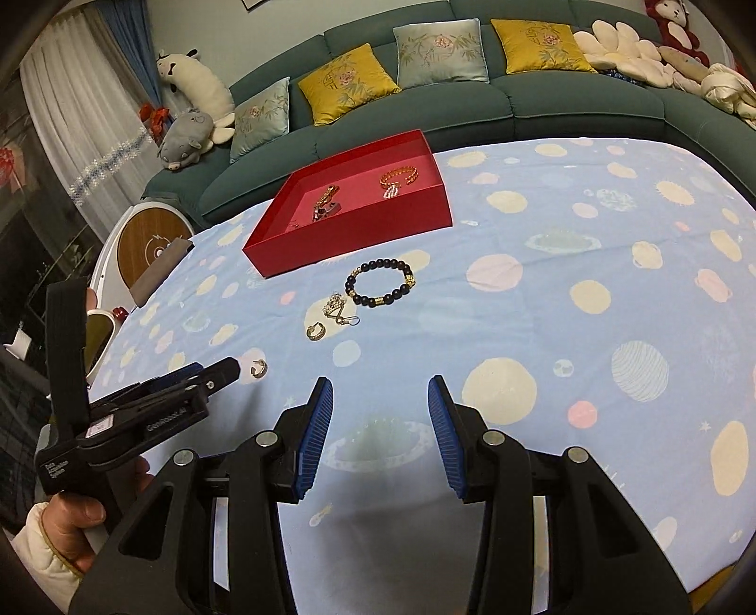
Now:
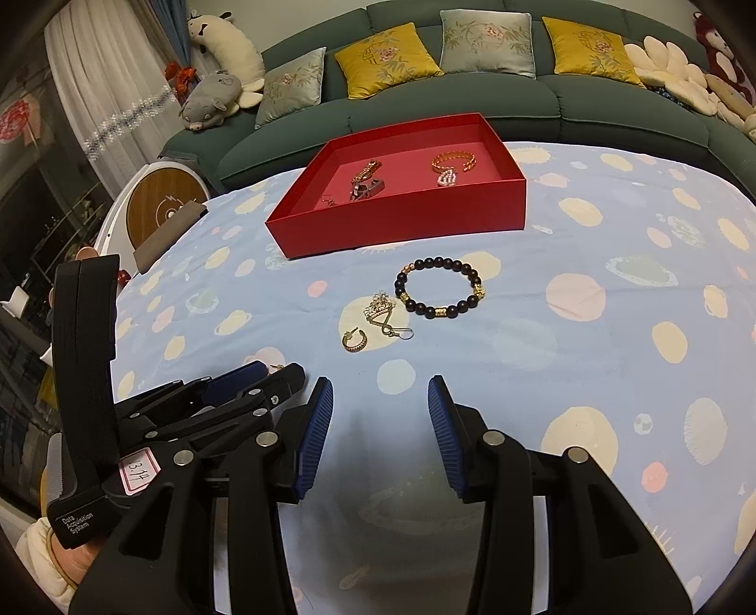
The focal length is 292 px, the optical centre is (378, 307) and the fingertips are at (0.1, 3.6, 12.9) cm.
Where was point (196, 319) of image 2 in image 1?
[193, 337]
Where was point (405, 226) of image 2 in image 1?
[356, 238]
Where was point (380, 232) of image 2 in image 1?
[336, 245]
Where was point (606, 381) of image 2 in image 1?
[521, 336]
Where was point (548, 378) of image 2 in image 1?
[466, 339]
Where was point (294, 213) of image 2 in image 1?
[266, 238]
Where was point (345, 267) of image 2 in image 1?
[308, 278]
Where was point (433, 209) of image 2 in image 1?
[378, 220]
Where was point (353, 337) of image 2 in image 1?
[315, 329]
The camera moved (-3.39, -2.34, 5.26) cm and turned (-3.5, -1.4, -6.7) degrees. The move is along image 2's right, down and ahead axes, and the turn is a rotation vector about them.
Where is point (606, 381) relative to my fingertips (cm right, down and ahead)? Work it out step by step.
Match in image 1: (521, 336)
Lens distortion: too large to triangulate
Estimated depth ≈ 12.8 cm
Right of the camera ≈ 13.4 cm
Down from the camera ≈ 4.4 cm
From the fingertips = (right, down, depth) - fingertips = (13.4, 4.4, 12.8) - (0.1, 3.6, 12.9) = (13.3, 0.8, -0.1) cm
Between the fingers? no
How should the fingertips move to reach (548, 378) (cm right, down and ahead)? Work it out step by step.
Match in image 1: (466, 339)
Lens distortion: too large to triangulate
Estimated depth ≈ 14.4 cm
Right of the camera ≈ 9.9 cm
Down from the camera ≈ 4.1 cm
From the fingertips = (right, down, depth) - fingertips = (9.9, 4.1, 14.4) - (0.1, 3.6, 12.9) = (9.8, 0.5, 1.5) cm
Between the fingers? no
